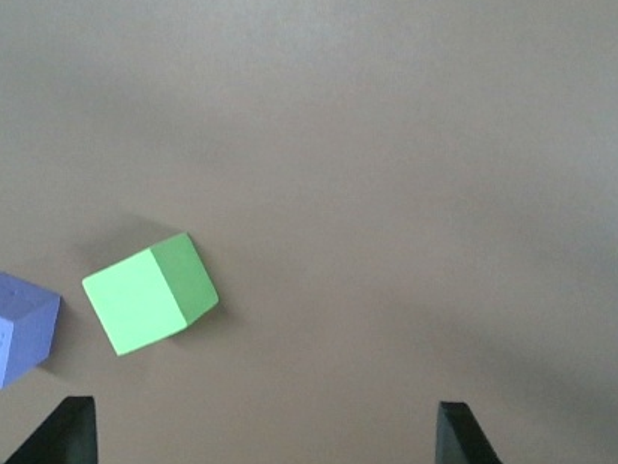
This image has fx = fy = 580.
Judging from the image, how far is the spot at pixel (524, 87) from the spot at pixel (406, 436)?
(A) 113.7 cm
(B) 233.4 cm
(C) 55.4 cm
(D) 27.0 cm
(D) 27.0 cm
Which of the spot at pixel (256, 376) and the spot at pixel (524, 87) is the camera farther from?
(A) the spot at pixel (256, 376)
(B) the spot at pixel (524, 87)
(A) the spot at pixel (256, 376)
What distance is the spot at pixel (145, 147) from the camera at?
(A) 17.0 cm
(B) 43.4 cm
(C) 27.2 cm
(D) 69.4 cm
(B) 43.4 cm
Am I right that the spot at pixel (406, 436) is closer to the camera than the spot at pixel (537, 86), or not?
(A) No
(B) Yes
(A) No
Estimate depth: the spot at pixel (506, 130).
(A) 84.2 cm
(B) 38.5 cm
(B) 38.5 cm
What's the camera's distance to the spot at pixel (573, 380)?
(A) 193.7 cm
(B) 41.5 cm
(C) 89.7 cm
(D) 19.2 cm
(B) 41.5 cm
